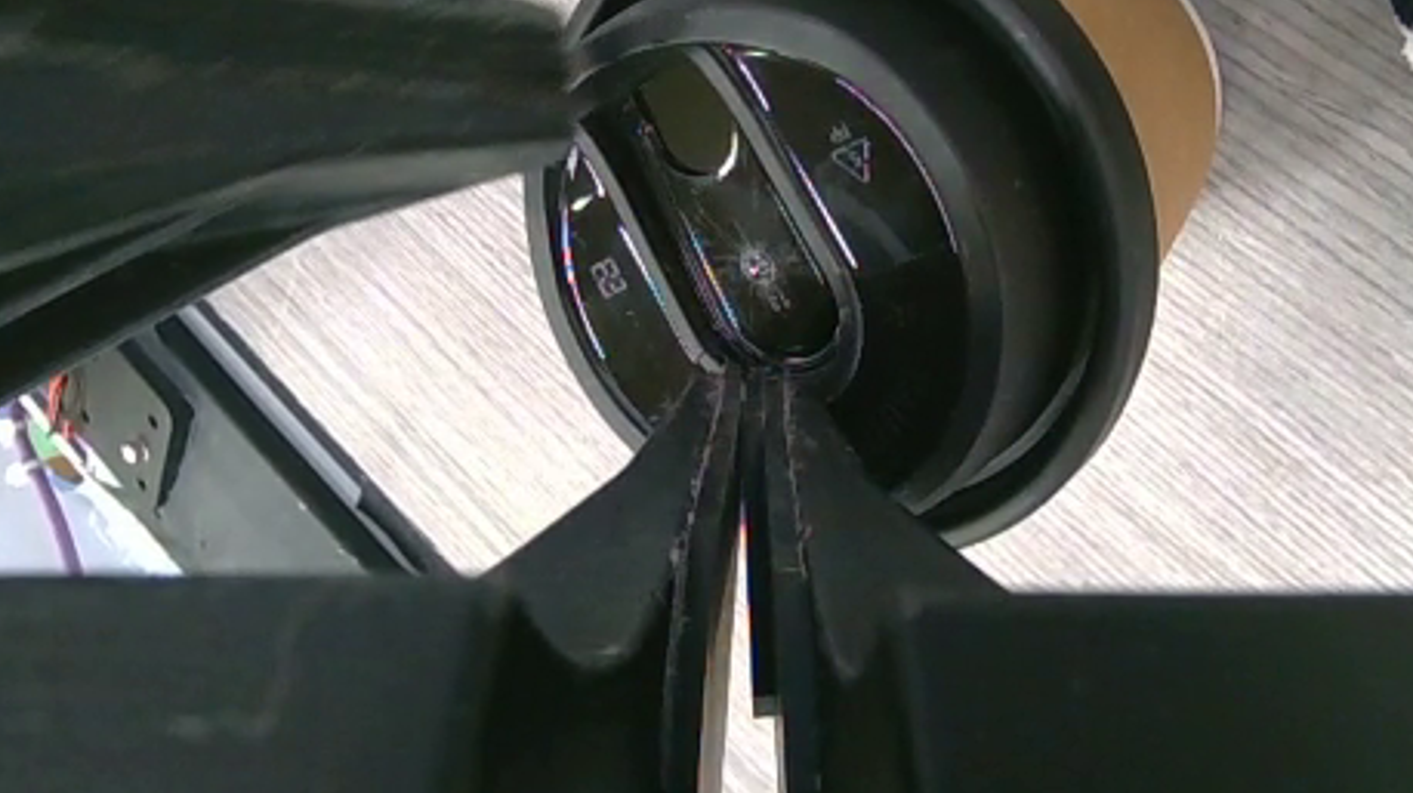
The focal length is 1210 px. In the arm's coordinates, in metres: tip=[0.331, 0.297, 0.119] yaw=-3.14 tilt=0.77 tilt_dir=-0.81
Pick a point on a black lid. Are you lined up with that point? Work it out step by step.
Black lid: at (998, 137)
Spot straight below the gripper: (757, 396)
Offset right in the image ≈ 0.028 m
Offset up in the image ≈ 0.037 m
Image right, in the arm's axes = (cos(yaw), sin(yaw)) = (cos(-3.14), sin(-3.14)) = (-1.000, -0.002)
Image up, in the arm's axes = (-sin(yaw), cos(yaw)) = (0.002, -1.000)
Move = offset right × image right + offset up × image up = 0.028 × (-1.000, -0.002) + 0.037 × (0.002, -1.000) = (-0.028, -0.037) m
Target = tip + move = (0.331, 0.297) + (-0.028, -0.037) = (0.303, 0.260) m
Distance to move = √((-0.028)² + (-0.037)²) = 0.046 m
Lined up (within 0.02 m)? 0.046 ≥ 0.02, so no
